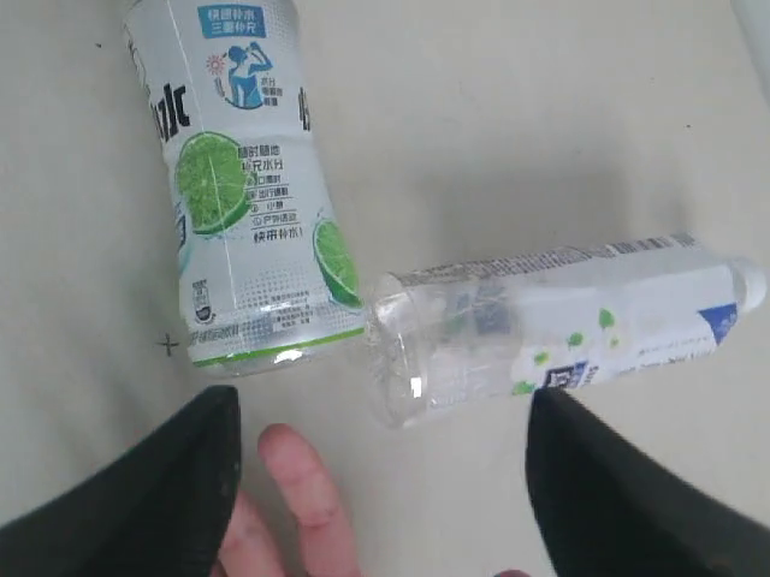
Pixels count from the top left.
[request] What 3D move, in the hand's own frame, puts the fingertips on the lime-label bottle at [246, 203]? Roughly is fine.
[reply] Left 5 cm / up 2 cm / forward 11 cm.
